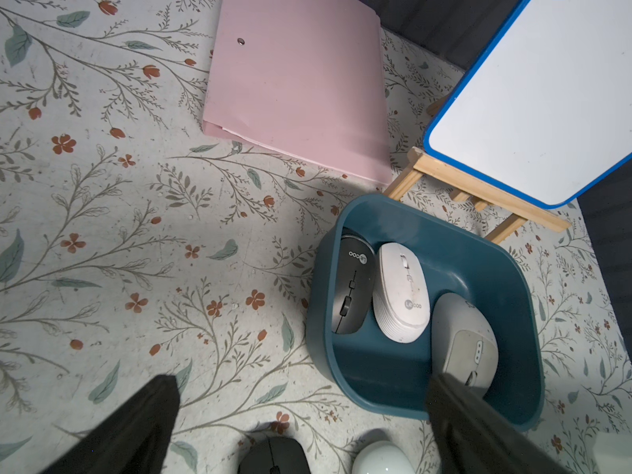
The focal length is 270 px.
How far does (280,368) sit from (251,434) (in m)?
0.05

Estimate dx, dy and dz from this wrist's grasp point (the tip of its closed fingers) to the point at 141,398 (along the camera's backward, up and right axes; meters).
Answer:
(0.019, 0.005, -0.046)

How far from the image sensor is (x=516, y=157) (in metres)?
0.28

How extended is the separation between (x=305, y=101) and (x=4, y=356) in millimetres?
329

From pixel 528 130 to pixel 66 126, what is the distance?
41.2cm

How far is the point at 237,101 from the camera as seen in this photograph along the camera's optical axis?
0.27 metres

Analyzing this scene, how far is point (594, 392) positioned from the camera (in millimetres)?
414

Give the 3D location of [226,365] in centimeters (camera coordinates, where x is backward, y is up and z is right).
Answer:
(-21.1, -9.8, -7.3)

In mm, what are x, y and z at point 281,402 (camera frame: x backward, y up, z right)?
(-222, -130, -30)

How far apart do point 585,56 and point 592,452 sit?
1.485 ft

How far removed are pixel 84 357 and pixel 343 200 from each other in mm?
264

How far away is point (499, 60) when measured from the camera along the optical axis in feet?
0.72

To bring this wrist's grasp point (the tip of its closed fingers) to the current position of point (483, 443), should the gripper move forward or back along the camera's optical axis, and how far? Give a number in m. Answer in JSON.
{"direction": "back", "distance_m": 0.026}

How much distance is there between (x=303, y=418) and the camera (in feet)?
0.74

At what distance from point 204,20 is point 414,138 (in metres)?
0.31

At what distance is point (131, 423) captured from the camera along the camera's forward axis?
69 mm

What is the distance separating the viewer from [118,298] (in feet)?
0.62

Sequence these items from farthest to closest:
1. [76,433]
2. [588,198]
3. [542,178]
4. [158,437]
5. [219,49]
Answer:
[588,198] > [542,178] > [219,49] > [76,433] > [158,437]

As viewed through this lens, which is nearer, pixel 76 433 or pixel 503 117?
pixel 76 433

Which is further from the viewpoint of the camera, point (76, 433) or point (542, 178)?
point (542, 178)

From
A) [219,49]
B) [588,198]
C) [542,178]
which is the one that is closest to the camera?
[219,49]

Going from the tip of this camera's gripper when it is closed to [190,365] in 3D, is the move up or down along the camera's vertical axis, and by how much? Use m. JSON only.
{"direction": "down", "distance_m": 0.043}

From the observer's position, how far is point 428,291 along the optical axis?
32.6cm

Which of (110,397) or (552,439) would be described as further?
(552,439)

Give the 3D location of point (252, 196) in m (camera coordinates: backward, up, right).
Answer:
(-0.263, 0.038, -0.065)

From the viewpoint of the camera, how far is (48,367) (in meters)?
0.16

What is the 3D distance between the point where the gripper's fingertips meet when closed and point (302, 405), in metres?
0.16
